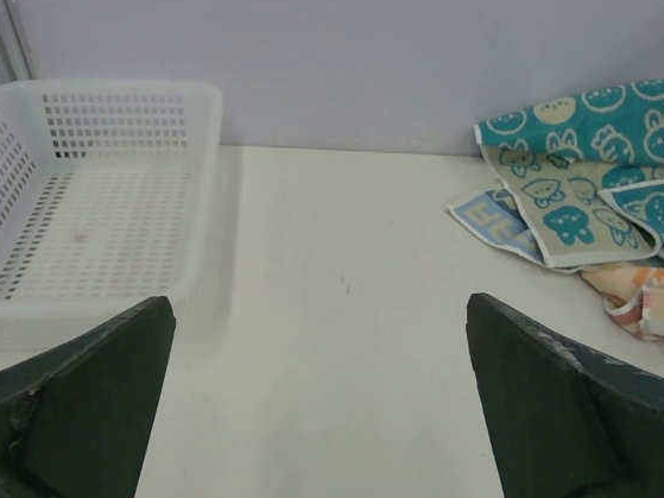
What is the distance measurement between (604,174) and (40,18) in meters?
0.705

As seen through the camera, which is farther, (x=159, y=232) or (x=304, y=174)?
(x=304, y=174)

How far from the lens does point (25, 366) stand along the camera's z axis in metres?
0.093

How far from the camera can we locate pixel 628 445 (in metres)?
0.071

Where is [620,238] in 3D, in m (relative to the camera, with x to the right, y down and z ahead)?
(0.321, -0.012, 0.572)

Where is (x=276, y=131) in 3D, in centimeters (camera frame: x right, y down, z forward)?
(-7.6, -15.9, 69.1)

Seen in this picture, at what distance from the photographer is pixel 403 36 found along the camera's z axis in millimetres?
607

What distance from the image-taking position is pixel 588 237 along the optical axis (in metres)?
0.570

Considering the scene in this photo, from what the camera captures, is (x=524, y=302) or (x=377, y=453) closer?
(x=377, y=453)

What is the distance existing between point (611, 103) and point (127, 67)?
23.58 inches

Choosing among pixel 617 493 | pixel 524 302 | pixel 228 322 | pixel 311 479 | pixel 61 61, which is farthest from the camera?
pixel 61 61

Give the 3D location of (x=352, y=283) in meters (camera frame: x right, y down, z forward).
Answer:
(0.021, 0.036, 0.540)

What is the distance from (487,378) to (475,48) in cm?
58.1

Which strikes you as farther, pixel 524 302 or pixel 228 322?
pixel 524 302

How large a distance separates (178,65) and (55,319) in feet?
1.227

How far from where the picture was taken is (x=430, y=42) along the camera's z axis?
24.20 inches

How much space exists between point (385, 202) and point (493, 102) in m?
0.204

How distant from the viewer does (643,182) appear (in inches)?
24.91

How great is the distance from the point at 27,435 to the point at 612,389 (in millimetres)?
89

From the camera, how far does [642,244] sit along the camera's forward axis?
1.882 ft

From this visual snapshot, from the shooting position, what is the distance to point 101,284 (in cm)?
50.5

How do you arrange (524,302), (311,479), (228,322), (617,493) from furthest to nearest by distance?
(524,302) > (228,322) > (311,479) > (617,493)

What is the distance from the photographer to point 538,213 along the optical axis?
2.022 feet
